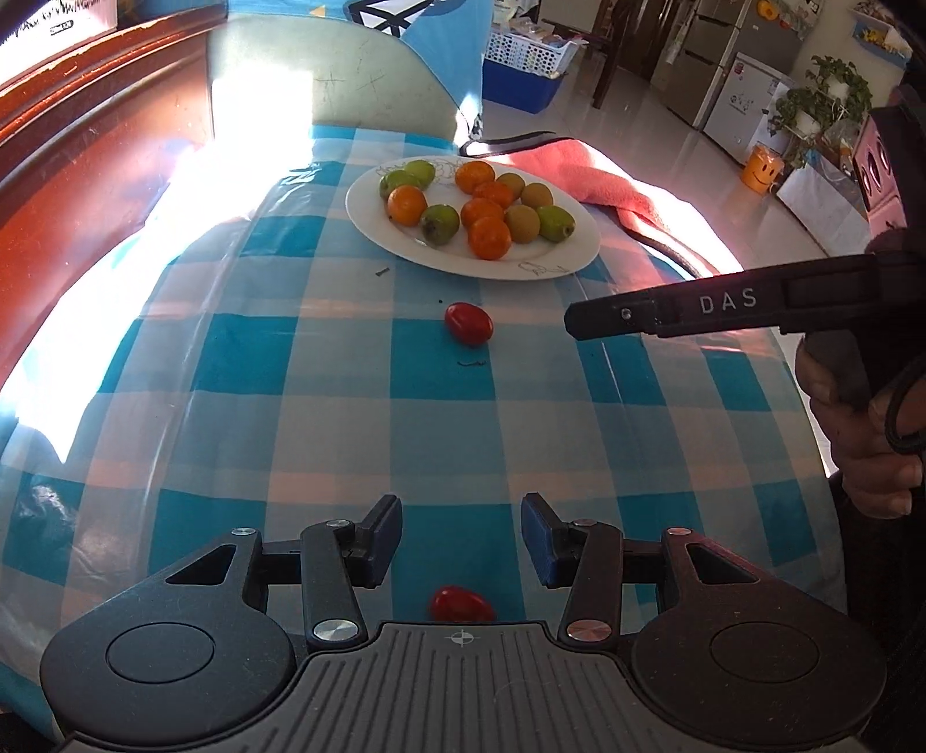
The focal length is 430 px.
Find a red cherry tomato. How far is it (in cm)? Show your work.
Position in the image: (467, 322)
Opposite edges: (450, 305), (486, 341)
Span in the image = √((486 - 450)² + (341 - 305)²) = 51 px
True span ≈ 2.9 cm
Distance from the camera = focal length × true span / span in the image = 430 × 2.9 / 51 = 24.5 cm
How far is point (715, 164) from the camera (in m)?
1.903
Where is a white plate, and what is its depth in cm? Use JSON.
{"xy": [538, 260], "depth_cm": 29.2}
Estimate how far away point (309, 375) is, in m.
0.220
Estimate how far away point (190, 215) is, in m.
0.292
